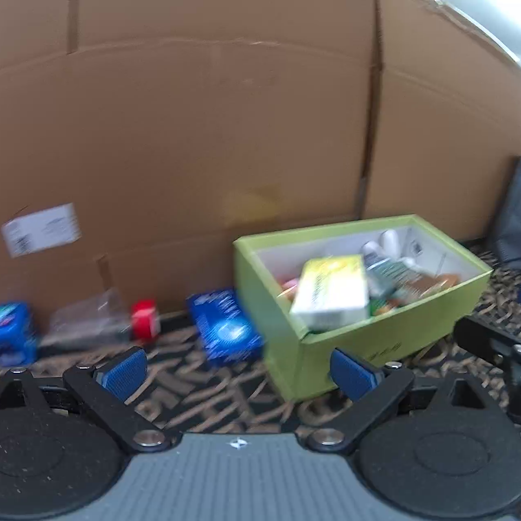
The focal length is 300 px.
Which sits closer to the camera, the lime green box located at (297, 353) or the blue box located at (229, 335), in this frame?
A) the lime green box
B) the blue box

A

Judging by the image, how wide do you think the blue box located at (229, 335) is?
A) 7.7 centimeters
B) 5.2 centimeters

B

Please estimate how far the lime green box located at (297, 353) lies from the blue box located at (229, 335).
A) 9.5 centimeters
B) 15.0 centimeters

A

